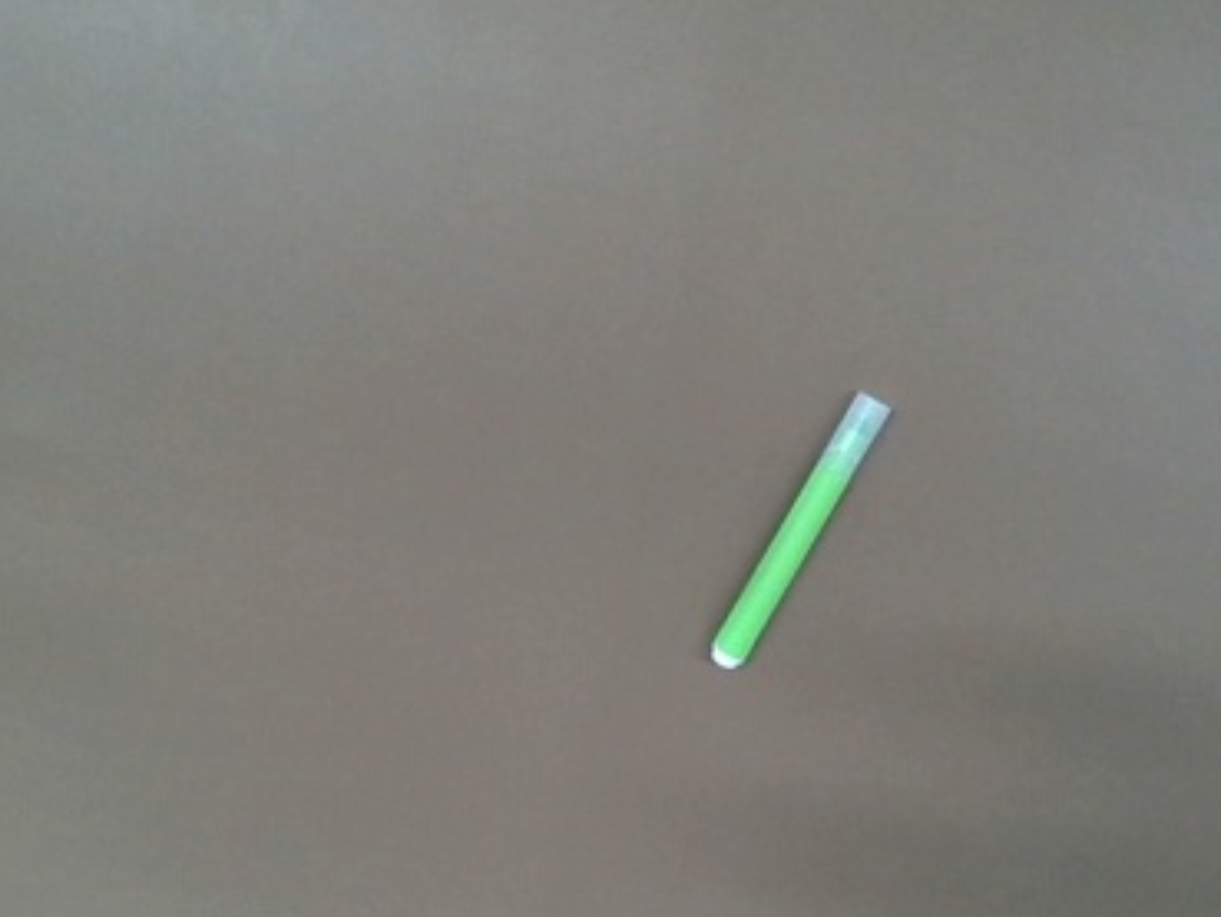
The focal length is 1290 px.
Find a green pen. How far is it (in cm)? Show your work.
Pixel: (868, 415)
Endpoints: (722, 663), (875, 400)
Size in the image = sqrt((875 - 722)**2 + (663 - 400)**2) = 304 px
Real size ~ 13.2 cm
Distance from the camera = focal length * real size / size in the image = 1290 * 13.2 / 304 = 56.0 cm
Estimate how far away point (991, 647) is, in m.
0.565
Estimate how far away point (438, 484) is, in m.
0.567
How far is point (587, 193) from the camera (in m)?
0.535
